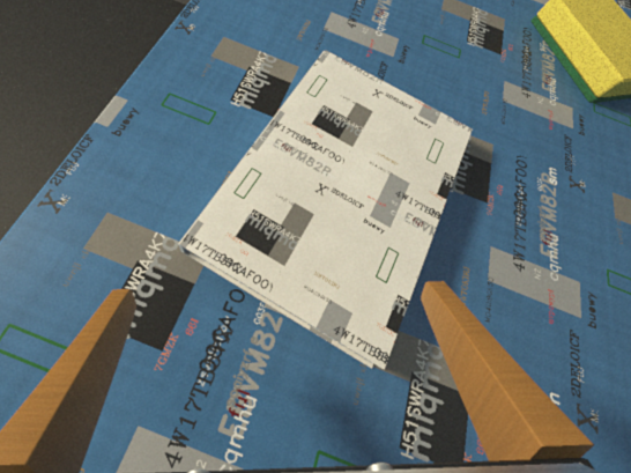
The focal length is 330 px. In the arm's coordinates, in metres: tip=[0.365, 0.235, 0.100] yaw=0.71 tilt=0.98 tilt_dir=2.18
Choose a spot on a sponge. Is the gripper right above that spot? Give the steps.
Sponge: pixel (595, 45)
Spot straight below the gripper: (262, 311)
Gap right in the picture ~ 0.276 m
Gap up in the picture ~ 0.205 m
Picture right, in the arm's axes = (cos(yaw), sin(yaw)) = (cos(0.71), sin(0.71)) = (0.758, 0.652)
Picture up, in the arm's axes = (-sin(yaw), cos(yaw)) = (-0.652, 0.758)
Move = gap right * picture right + gap up * picture up = 0.276 * (0.758, 0.652) + 0.205 * (-0.652, 0.758) = (0.076, 0.335) m
Goal = tip + move = (0.365, 0.235) + (0.076, 0.335) = (0.441, 0.570) m
Distance to move = sqrt(0.076**2 + 0.335**2) = 0.344 m
Lined up (within 0.02 m)? 0.344 >= 0.02, so no
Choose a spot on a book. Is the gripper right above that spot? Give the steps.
Book: pixel (335, 207)
Spot straight below the gripper: (262, 311)
Gap right in the picture ~ 0.041 m
Gap up in the picture ~ 0.055 m
Picture right, in the arm's axes = (cos(yaw), sin(yaw)) = (cos(0.71), sin(0.71)) = (0.758, 0.652)
Picture up, in the arm's axes = (-sin(yaw), cos(yaw)) = (-0.652, 0.758)
Move = gap right * picture right + gap up * picture up = 0.041 * (0.758, 0.652) + 0.055 * (-0.652, 0.758) = (-0.005, 0.068) m
Goal = tip + move = (0.365, 0.235) + (-0.005, 0.068) = (0.360, 0.303) m
Distance to move = sqrt((-0.005)**2 + 0.068**2) = 0.068 m
Lined up (within 0.02 m)? 0.068 >= 0.02, so no
